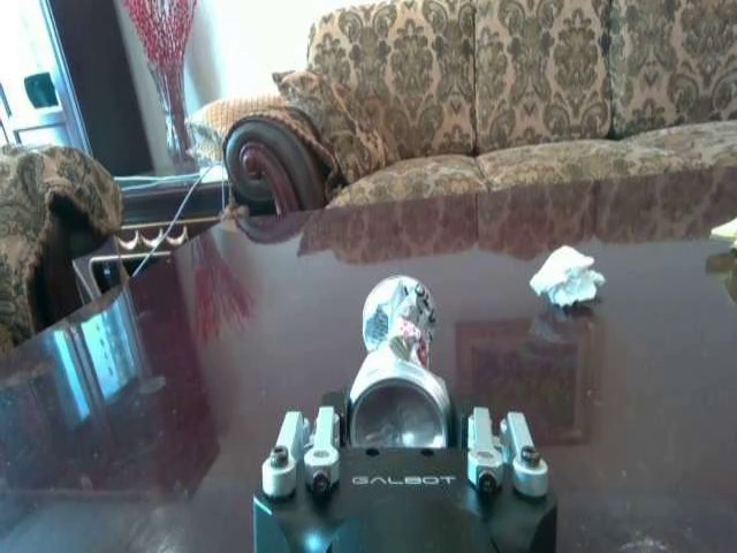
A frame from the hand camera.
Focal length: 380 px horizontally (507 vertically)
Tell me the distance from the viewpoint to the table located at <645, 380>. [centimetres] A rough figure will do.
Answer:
Roughly 26 cm from the viewpoint.
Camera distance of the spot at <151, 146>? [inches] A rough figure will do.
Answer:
92 in, roughly.
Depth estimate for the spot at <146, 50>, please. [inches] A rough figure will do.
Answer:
The camera is 77 in from the spot at <146, 50>.
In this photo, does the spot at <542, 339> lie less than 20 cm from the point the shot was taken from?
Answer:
No
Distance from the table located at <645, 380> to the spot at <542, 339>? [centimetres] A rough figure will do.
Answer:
My estimate is 8 cm.
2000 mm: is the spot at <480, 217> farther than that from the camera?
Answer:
No
